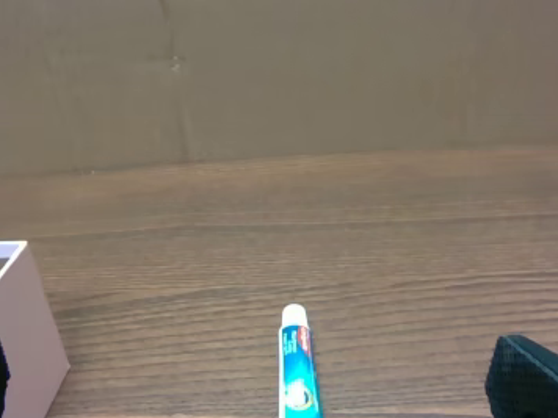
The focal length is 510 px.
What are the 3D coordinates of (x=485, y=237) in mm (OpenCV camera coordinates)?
(179, 24, 461)

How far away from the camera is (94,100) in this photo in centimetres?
59.0

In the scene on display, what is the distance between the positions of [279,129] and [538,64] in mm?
301

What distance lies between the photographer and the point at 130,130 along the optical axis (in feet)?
2.004

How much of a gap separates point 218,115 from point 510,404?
0.544m

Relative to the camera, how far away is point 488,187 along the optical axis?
0.538 metres

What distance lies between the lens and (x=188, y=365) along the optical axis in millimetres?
346

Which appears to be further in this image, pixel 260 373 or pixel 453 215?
pixel 453 215

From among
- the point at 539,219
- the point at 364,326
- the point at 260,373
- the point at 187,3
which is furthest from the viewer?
the point at 187,3

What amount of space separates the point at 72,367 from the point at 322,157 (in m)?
0.384

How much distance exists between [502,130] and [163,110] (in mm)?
407

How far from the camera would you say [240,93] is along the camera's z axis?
0.592 meters

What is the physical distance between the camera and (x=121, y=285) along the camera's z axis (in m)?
0.425

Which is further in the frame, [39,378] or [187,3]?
[187,3]

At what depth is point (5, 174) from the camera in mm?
633

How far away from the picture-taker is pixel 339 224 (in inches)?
19.37

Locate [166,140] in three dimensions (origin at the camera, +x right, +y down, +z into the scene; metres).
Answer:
(-0.139, -0.086, 0.618)

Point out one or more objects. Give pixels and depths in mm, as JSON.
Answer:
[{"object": "cardboard wall", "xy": [245, 27], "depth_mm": 556}, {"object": "toothpaste tube", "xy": [295, 393], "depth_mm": 299}]
